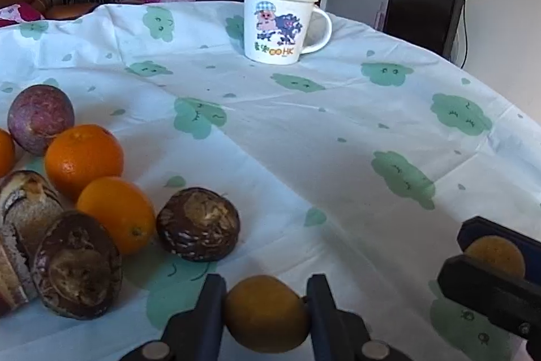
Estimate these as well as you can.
**Treating the image as a 2D array with row 0 at the bottom, is the white cartoon mug in a lower-numbered row than the yellow-green round fruit seen at (267, 318)?
A. yes B. no**
B. no

**Suppose the white cartoon mug and the yellow-green round fruit seen at (267, 318) were shifted, keeping their distances from the camera, so it looked straight through both. Which would be at the back, the white cartoon mug or the yellow-green round fruit seen at (267, 318)?
A. the yellow-green round fruit B. the white cartoon mug**
B. the white cartoon mug

**Is the sign of range_to(the white cartoon mug) minus range_to(the yellow-green round fruit seen at (267, 318)) positive or negative?
A. positive B. negative**
A. positive

**Looking from the bottom of the picture upward, is the yellow-green round fruit seen at (267, 318) seen later than the white cartoon mug?
A. no B. yes**
A. no

